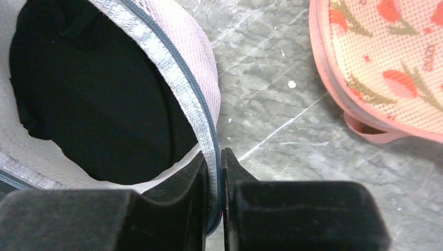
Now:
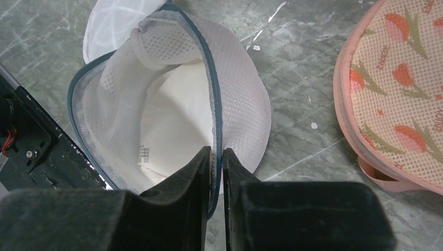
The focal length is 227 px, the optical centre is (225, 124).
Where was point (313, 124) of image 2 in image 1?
[290, 82]
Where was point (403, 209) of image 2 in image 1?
[392, 159]
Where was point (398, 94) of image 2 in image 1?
[384, 33]
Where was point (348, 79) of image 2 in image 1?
[328, 22]
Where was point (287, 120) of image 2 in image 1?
[260, 82]
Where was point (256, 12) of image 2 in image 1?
out of view
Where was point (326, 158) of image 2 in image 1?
[309, 119]
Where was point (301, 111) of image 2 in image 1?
[275, 69]
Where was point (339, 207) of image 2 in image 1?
on the gripper
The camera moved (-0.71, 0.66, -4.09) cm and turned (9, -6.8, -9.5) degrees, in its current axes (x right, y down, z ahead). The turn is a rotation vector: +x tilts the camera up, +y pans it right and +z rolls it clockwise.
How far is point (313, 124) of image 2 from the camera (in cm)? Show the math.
Same point in image 1: (290, 82)
Lens distortion: small
Corrected for the turn = (290, 82) rotated by (-9, 6.8, 9.5) degrees = (323, 131)
Shift in x = 323 − 313 = 10 px
Pixels from centre = 323 − 225 = 98 px
Depth = (focal length × move right − pixels from centre × move ahead) ÷ shift = (227 × (-0.71) − 98 × (-4.09)) ÷ 10 = (-161.17 − (-400.82)) ÷ 10 = 239.65 ÷ 10 = 24.0 cm
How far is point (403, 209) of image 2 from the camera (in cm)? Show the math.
Same point in image 1: (392, 159)
Lens distortion: small
Corrected for the turn = (392, 159) rotated by (-9, 6.8, 9.5) degrees = (435, 237)
Shift in x = 435 − 403 = 32 px
Pixels from centre = 435 − 225 = 210 px
Depth = (focal length × move right − pixels from centre × move ahead) ÷ shift = (227 × (-0.71) − 210 × (-4.09)) ÷ 32 = (-161.17 − (-858.9)) ÷ 32 = 697.73 ÷ 32 = 21.8 cm
